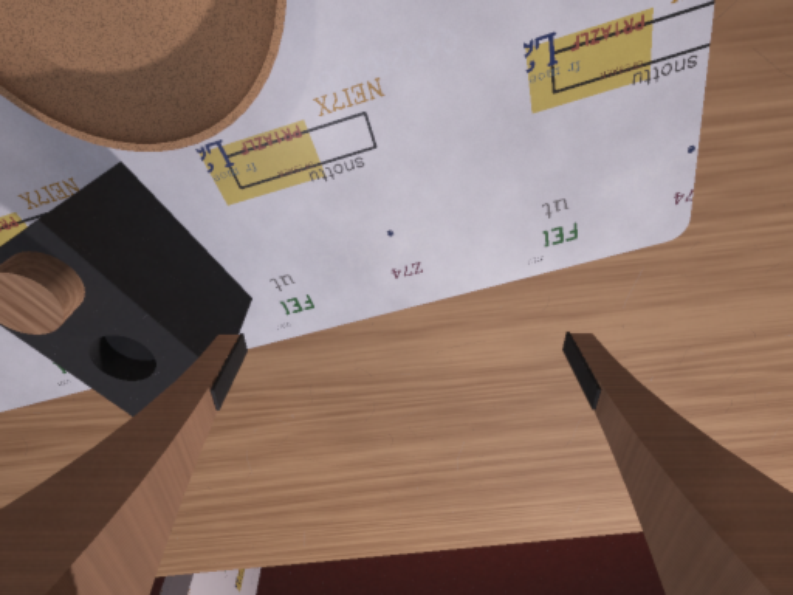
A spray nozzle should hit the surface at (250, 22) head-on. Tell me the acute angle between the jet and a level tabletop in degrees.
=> 62°.
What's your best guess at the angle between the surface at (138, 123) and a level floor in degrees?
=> 37°.
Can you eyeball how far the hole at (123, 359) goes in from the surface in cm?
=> 1.6 cm.
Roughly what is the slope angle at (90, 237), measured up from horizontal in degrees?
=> 90°.
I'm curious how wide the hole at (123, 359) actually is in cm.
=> 3.3 cm.
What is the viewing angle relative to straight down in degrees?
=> 35°.
